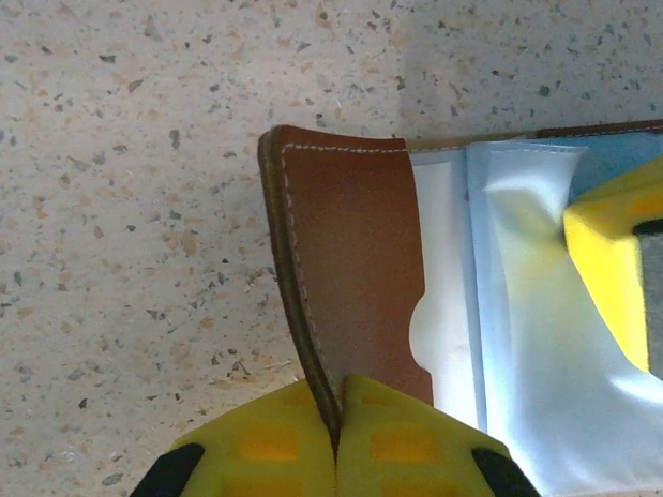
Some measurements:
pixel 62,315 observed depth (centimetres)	9.4
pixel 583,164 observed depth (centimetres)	11.5
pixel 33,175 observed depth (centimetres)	9.0
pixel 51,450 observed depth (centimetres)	9.5
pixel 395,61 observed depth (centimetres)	10.9
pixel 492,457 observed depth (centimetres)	5.9
